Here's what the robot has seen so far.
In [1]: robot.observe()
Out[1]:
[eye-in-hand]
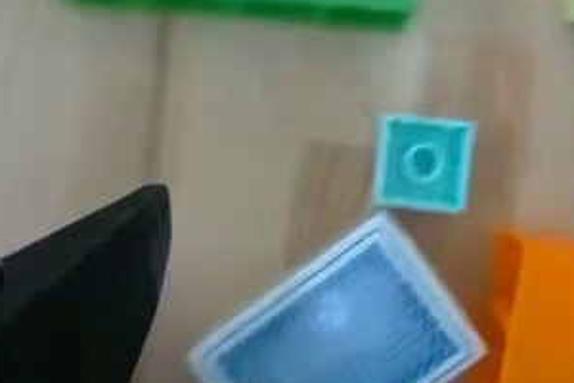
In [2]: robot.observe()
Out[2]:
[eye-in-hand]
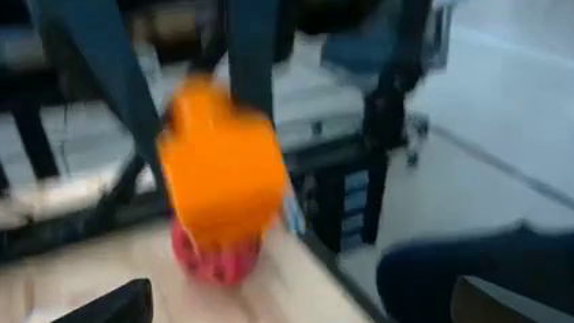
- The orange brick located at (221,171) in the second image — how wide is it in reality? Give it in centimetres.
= 3.2
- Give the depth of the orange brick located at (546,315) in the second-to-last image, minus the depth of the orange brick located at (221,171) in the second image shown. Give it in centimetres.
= 9.6
